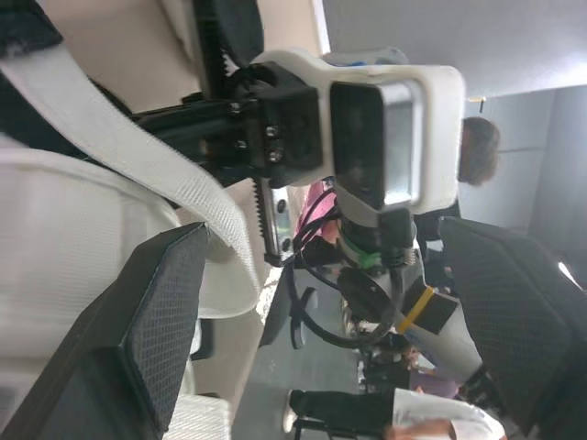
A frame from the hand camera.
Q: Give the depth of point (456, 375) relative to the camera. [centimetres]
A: 29.5
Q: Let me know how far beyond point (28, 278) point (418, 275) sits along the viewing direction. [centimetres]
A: 23.4
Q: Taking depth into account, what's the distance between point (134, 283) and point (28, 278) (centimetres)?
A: 3.4
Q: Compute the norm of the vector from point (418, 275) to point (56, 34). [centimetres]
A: 29.5
